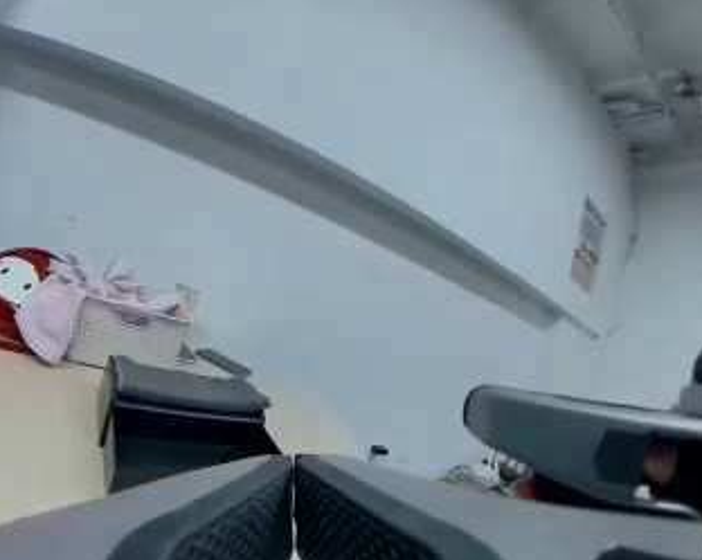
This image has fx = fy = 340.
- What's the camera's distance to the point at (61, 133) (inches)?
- About 30.9 in
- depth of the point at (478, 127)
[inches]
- About 58.4 in
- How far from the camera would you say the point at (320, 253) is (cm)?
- About 130.1 cm
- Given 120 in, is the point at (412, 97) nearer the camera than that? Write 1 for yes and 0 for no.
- 1
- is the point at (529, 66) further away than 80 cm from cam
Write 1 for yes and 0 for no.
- 1
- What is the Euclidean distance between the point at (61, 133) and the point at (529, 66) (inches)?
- About 88.0 in
